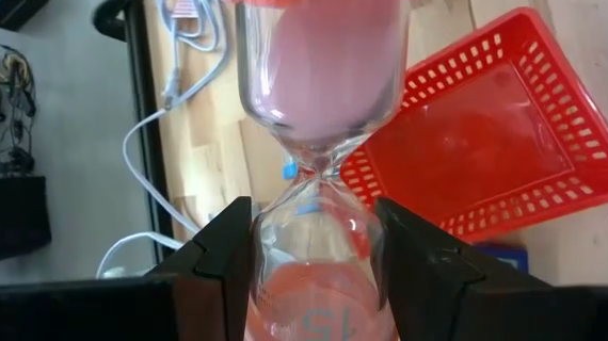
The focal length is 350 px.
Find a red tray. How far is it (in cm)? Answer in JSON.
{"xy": [496, 155], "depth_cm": 24.4}
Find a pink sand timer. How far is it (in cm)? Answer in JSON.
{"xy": [323, 15], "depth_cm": 6.9}
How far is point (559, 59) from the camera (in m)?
0.18
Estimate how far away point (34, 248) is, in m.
2.26
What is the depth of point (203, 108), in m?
0.40
